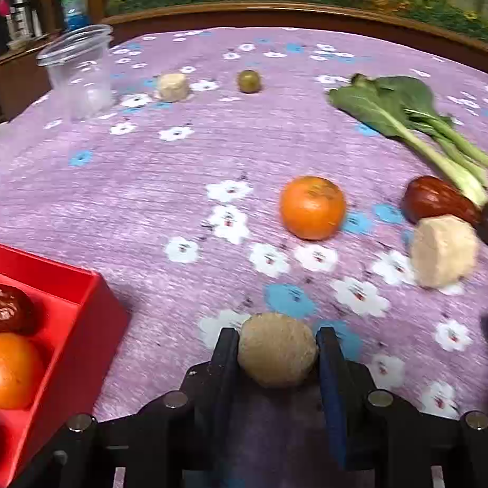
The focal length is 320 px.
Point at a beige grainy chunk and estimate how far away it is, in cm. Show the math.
Pixel: (277, 348)
Edges: (273, 387), (281, 314)
Size in pixels = √((281 - 273)² + (387 - 314)²) = 73 px
True size ≈ 2.7 cm
Distance = focal length · true size / size in pixels = 320 · 2.7 / 73 = 11.8 cm
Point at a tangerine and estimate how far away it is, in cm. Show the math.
Pixel: (312, 205)
Edges: (279, 208), (345, 208)
Size in pixels = 345 - 279 = 66 px
True size ≈ 3.3 cm
Distance = focal length · true size / size in pixels = 320 · 3.3 / 66 = 16.0 cm
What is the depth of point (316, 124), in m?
0.246
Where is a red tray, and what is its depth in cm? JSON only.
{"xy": [84, 321], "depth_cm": 9.8}
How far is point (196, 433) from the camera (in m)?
0.067
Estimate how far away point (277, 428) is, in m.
0.107
